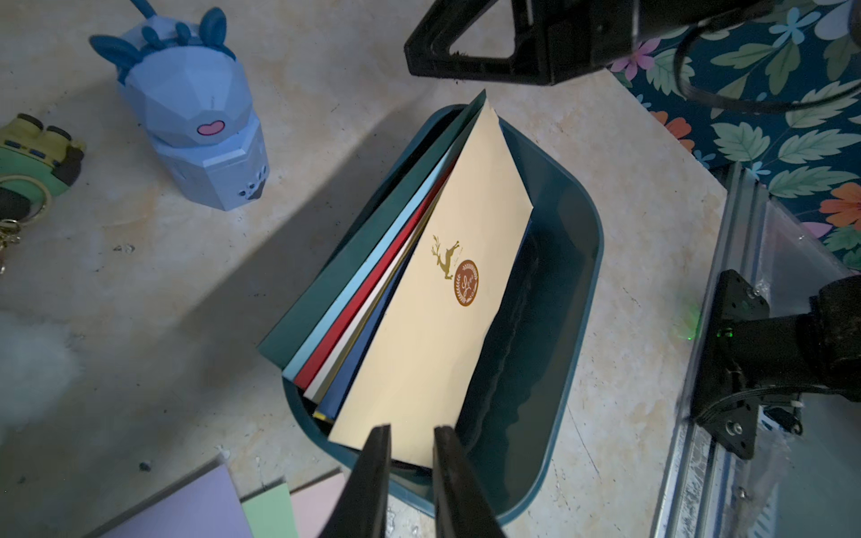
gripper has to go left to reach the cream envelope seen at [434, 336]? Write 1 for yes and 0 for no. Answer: 0
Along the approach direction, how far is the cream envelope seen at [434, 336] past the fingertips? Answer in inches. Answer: ~3.2 in
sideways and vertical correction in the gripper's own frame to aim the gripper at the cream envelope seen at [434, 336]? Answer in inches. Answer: right: 0.4 in, then down: 1.0 in
